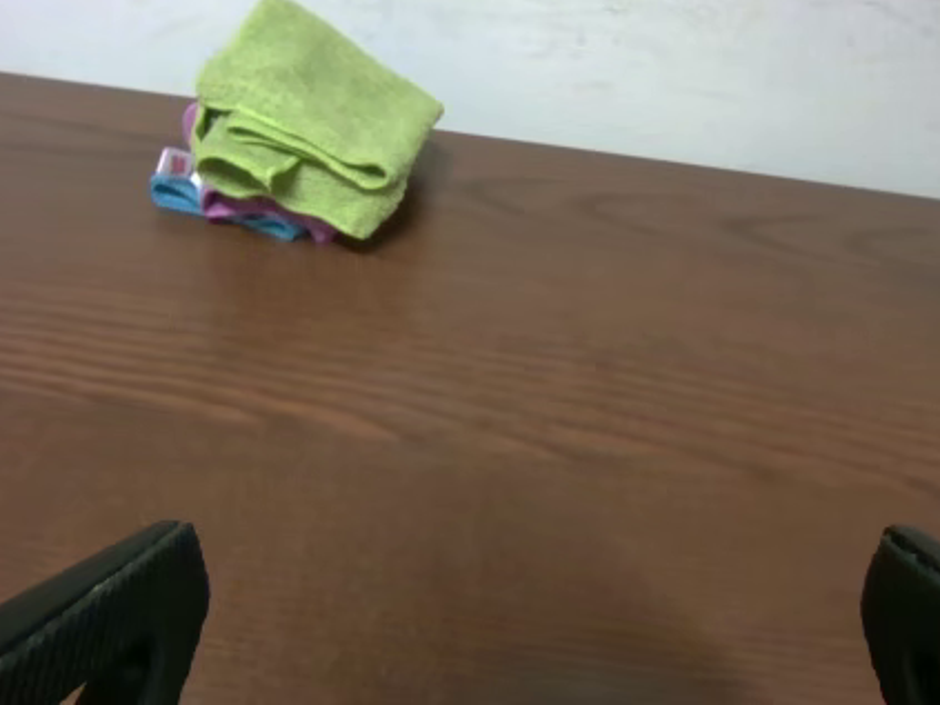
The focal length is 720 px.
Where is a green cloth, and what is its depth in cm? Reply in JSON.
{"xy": [314, 125], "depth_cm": 40.6}
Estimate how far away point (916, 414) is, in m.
0.385
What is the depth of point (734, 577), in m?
0.288
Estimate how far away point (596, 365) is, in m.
0.383
